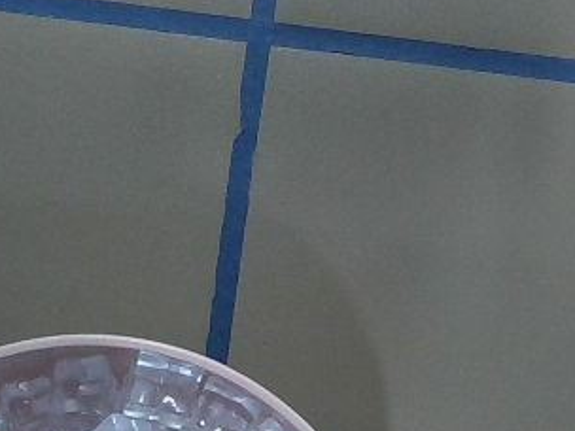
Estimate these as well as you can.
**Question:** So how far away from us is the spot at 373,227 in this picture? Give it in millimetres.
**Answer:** ~375 millimetres

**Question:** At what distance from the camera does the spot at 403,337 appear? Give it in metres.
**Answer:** ~0.374 metres

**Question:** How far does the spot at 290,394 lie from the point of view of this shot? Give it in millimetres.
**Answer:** ~372 millimetres

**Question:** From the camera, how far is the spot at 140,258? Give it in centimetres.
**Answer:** ~37.1 centimetres

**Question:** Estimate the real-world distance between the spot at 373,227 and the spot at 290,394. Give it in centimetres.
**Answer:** ~7.9 centimetres

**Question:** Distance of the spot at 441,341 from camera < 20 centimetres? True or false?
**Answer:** False

